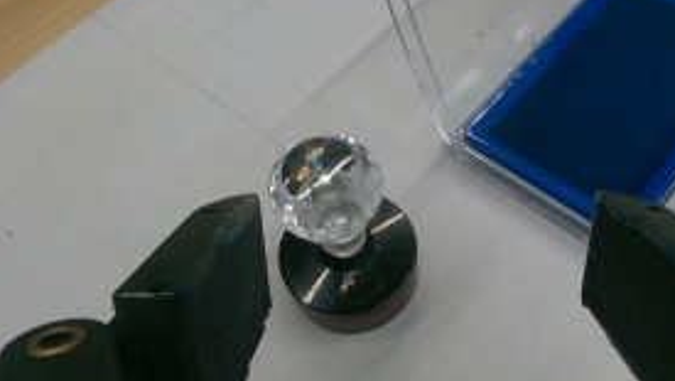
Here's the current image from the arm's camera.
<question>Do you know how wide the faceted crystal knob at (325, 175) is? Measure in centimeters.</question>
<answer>Roughly 3.2 centimeters</answer>
